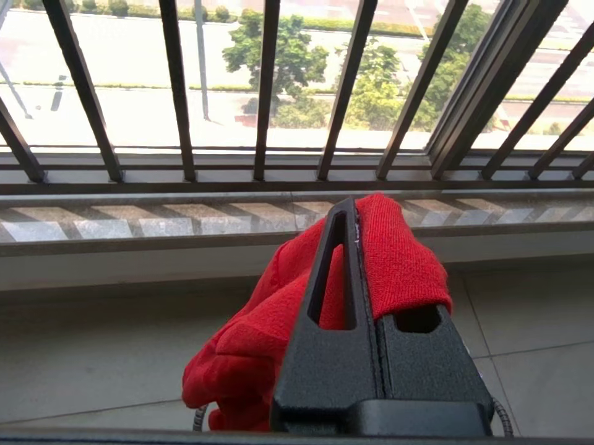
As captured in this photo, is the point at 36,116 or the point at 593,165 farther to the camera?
the point at 593,165

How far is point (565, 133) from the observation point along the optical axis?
2.721 ft

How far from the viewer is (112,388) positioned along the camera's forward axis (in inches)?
34.54

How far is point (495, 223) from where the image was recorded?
35.77 inches

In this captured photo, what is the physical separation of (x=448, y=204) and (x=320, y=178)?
1.050ft

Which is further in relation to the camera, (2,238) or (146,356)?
(146,356)

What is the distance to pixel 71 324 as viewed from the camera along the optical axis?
94.2cm

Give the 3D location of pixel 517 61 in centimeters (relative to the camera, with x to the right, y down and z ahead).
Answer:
(37.7, -27.5, 65.8)

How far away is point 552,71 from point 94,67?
2.581 feet

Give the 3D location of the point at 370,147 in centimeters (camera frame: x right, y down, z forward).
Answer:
(16.2, -16.3, 86.5)

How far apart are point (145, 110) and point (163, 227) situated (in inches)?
8.61

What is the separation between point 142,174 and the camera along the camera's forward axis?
0.781 metres

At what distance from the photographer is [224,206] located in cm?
83.2

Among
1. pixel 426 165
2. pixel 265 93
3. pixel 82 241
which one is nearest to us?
pixel 265 93

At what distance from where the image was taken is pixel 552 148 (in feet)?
2.842

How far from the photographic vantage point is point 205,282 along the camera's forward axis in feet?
3.215

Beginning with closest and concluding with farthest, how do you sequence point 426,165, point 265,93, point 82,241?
point 265,93 → point 82,241 → point 426,165

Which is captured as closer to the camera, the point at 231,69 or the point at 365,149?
the point at 231,69

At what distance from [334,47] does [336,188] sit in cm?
29.9

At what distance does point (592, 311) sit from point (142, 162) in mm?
1281

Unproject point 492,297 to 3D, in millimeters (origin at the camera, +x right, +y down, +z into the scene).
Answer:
(567, 217, 1114)

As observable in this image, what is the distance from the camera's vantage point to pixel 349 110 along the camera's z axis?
0.766m

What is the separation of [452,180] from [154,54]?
0.642 meters
